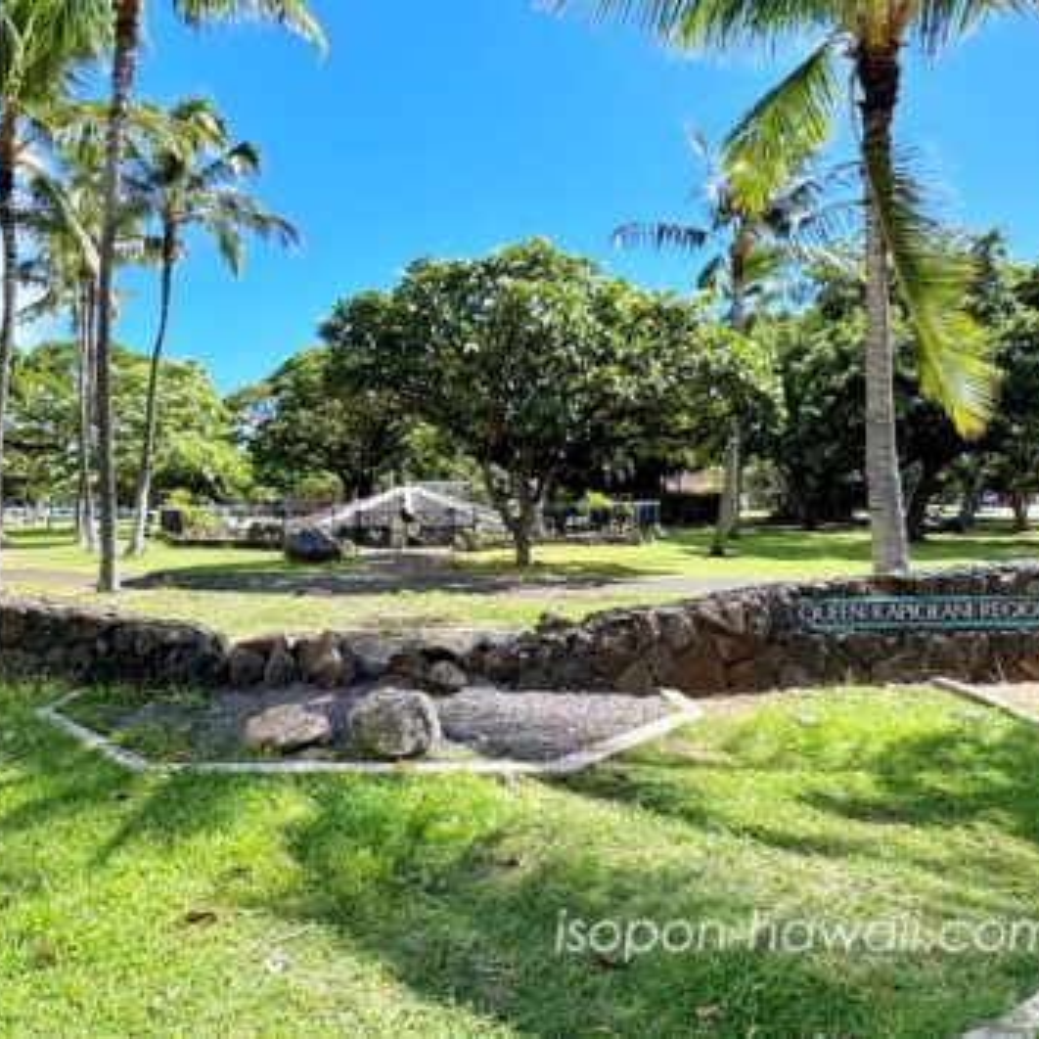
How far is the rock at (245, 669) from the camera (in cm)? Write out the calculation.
Edges: (239, 645), (239, 688)
Actual size: about 32.7 cm
Size in the image = 688 - 645 = 43 px
Focal length: about 910 px
Depth = focal length * actual size / size in the image = 910 * 32.7 / 43 = 692.0 cm
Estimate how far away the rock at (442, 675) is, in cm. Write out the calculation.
Edges: (422, 677), (468, 677)
Actual size: about 32.4 cm
Size in the image = 468 - 422 = 46 px
Depth = focal length * actual size / size in the image = 910 * 32.4 / 46 = 641.0 cm
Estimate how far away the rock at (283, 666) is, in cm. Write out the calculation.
Edges: (279, 643), (279, 688)
Actual size: about 33.3 cm
Size in the image = 688 - 643 = 45 px
Depth = focal length * actual size / size in the image = 910 * 33.3 / 45 = 673.4 cm
